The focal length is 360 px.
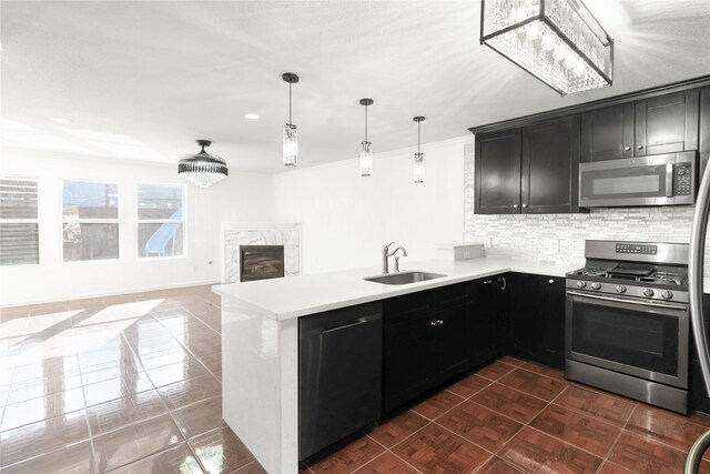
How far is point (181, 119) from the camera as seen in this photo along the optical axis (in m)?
3.58

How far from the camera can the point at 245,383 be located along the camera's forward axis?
79.4 inches

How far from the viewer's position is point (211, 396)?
2.63 metres

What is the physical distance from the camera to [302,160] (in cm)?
589

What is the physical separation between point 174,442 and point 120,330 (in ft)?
8.85

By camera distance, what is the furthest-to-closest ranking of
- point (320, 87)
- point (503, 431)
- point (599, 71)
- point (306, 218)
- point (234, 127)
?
point (306, 218) > point (234, 127) > point (320, 87) > point (503, 431) > point (599, 71)

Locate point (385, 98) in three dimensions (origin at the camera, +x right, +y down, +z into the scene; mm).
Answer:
(251, -1139, 2924)

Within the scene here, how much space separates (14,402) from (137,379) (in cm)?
75

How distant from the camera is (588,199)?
299cm

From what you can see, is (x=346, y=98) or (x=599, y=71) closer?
(x=599, y=71)

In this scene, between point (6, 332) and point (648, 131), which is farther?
point (6, 332)

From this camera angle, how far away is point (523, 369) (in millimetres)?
3107

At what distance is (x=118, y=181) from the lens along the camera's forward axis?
19.8ft

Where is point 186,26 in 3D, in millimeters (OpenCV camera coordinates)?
(-893, -1119, 1890)

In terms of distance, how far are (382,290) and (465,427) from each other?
1.01 metres

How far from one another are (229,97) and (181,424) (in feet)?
8.02

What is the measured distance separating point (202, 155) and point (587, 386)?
14.1 ft

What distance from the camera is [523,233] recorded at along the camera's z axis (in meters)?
3.79

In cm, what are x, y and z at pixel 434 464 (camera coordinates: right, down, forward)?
(42, 121, 190)

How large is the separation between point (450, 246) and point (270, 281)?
6.87 feet

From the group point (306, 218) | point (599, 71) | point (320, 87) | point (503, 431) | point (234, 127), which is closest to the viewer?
point (599, 71)

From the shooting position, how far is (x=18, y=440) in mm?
2131

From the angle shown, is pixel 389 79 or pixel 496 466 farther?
pixel 389 79
